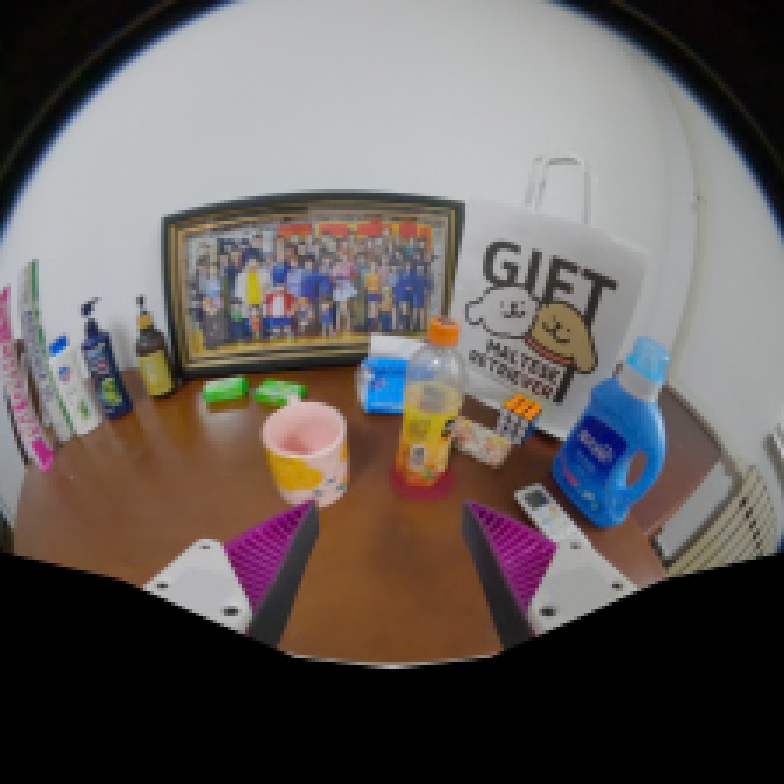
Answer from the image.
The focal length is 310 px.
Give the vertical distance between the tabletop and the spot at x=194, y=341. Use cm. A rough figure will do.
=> roughly 8cm
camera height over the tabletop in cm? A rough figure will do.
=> roughly 31cm
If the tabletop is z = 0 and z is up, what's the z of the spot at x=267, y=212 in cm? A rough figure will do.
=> roughly 32cm
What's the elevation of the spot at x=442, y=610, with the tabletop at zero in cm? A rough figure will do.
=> roughly 0cm
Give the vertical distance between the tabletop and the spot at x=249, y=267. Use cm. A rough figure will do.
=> roughly 21cm
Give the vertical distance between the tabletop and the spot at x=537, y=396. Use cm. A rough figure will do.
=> roughly 6cm
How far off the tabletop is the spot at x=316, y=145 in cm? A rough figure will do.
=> roughly 47cm
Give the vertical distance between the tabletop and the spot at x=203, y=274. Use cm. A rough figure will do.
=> roughly 22cm
